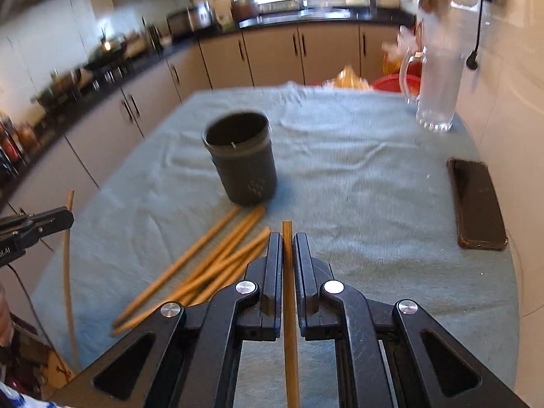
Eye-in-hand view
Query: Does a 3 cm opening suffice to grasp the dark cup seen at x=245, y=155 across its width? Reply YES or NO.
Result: NO.
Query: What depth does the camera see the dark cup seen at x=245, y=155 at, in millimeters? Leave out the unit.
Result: 266
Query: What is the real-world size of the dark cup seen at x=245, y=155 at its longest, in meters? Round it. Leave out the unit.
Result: 0.12
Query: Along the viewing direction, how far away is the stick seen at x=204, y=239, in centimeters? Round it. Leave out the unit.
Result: 28
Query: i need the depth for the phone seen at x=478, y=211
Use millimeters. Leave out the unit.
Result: 242
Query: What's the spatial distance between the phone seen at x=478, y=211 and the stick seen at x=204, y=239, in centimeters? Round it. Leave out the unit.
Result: 36
